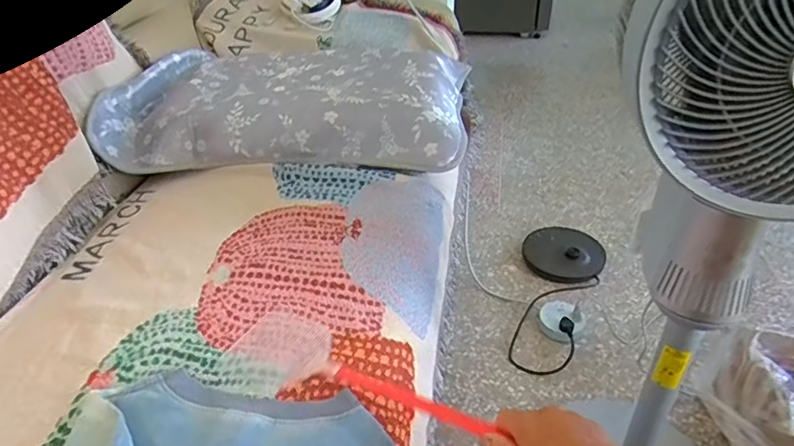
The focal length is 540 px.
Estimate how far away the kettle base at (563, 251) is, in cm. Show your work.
Opposite edges: (521, 249), (606, 261)
Physical size ≈ 22.2 cm
Size in pixels = sqrt((606 - 521)^2 + (261 - 249)^2) = 86 px
Depth = focal length * physical size / size in pixels = 540 * 22.2 / 86 = 139.4 cm
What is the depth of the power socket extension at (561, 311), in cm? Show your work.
Opposite edges: (538, 321), (586, 321)
Physical size ≈ 10.7 cm
Size in pixels = 586 - 538 = 48 px
Depth = focal length * physical size / size in pixels = 540 * 10.7 / 48 = 120.4 cm
